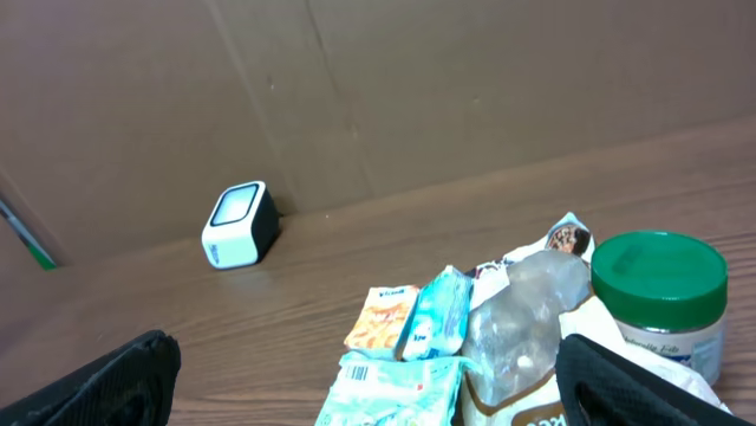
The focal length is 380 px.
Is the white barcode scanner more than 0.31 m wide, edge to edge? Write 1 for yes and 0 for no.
0
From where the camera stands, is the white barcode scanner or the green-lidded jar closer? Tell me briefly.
Pretty sure it's the green-lidded jar.
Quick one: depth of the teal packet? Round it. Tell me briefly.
Estimated at 0.27 m.
